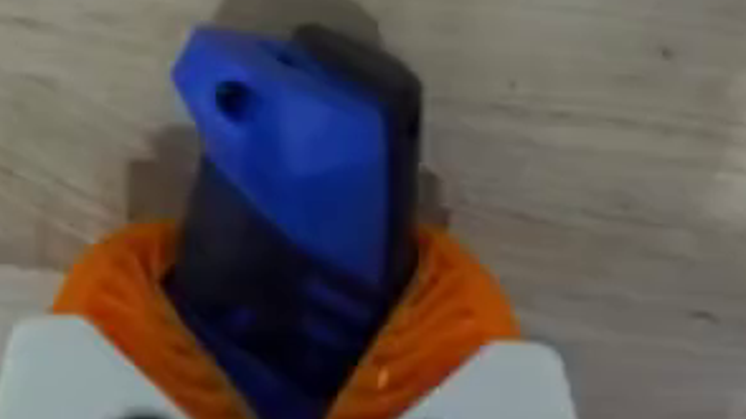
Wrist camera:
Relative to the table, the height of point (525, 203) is 0.0 centimetres.
